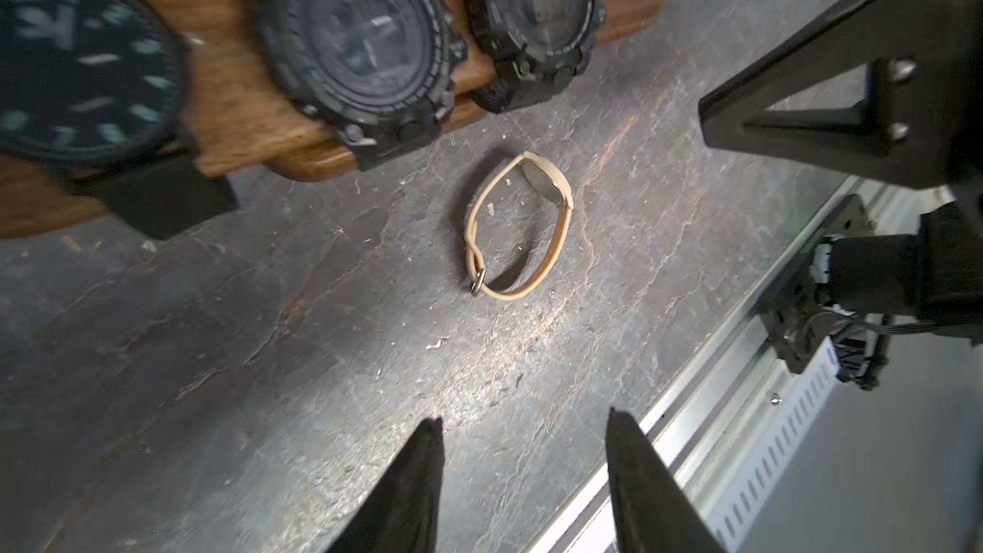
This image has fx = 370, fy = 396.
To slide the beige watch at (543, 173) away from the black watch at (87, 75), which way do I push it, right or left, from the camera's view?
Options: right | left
right
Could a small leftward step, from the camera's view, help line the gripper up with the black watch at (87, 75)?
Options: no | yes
yes
